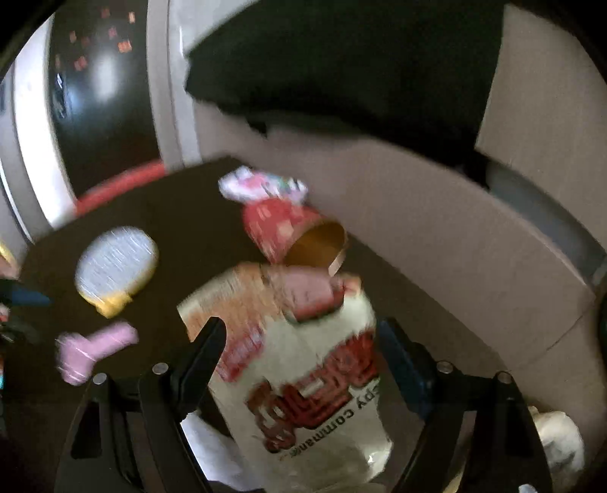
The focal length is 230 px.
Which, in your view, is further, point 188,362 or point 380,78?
point 380,78

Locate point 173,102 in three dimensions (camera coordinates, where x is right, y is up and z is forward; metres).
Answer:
(-0.409, 0.488, 0.535)

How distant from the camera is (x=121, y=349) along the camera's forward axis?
0.14m

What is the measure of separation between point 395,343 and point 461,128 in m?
0.15

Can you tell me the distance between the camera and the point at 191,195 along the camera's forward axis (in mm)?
322

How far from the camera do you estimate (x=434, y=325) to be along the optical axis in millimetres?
181

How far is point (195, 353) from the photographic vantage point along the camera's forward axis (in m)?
0.08

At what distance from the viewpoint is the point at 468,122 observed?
0.11 metres

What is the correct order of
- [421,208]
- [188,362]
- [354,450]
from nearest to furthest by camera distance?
[188,362], [354,450], [421,208]

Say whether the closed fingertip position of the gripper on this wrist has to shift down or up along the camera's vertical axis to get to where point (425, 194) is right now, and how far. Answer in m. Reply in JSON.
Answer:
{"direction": "up", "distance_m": 0.093}

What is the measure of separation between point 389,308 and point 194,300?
0.558 ft

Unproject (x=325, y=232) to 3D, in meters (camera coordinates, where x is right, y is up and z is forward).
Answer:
(0.019, 0.021, 0.191)

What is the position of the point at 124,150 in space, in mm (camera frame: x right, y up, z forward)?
(-1579, 945, 1449)

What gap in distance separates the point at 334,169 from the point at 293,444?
10.72 inches

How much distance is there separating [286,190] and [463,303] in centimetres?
24.2

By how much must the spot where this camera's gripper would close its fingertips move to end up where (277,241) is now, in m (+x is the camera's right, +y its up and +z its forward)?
(-0.020, 0.048, 0.045)

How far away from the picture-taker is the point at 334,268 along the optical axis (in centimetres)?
21.5

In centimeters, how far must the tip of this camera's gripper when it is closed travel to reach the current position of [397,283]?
12.6

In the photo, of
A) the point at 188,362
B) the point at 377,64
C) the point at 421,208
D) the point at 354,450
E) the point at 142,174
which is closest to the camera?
the point at 188,362

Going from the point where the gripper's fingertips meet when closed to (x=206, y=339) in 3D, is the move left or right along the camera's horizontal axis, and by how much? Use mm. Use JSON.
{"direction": "left", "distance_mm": 42}

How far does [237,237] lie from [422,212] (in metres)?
0.19

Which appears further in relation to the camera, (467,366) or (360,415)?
(467,366)

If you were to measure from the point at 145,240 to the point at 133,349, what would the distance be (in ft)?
0.43

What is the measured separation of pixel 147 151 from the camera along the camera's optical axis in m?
1.60

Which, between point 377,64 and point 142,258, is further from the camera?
point 142,258

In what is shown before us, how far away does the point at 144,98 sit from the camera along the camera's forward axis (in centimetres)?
127.6

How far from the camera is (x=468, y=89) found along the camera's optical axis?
9.6 centimetres
